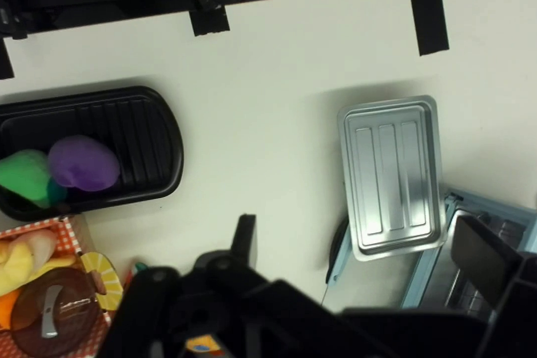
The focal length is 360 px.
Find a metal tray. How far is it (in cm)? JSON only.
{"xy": [393, 174], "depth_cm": 53.4}
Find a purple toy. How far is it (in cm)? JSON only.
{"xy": [83, 163], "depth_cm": 45.2}
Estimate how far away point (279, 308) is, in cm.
8.8
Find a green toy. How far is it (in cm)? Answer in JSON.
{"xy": [25, 174], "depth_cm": 45.1}
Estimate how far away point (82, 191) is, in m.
0.501
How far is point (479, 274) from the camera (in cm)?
13.7
